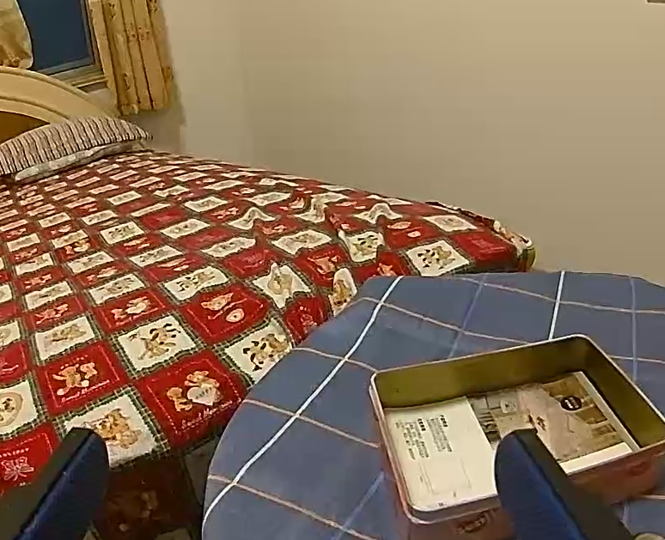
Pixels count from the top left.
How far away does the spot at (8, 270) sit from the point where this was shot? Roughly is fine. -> I'd estimate 86 cm.
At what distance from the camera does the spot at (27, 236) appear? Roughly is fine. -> Looks like 107 cm.
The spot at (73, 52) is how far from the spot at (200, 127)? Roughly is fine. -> They're about 76 cm apart.
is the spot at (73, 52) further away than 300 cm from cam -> no
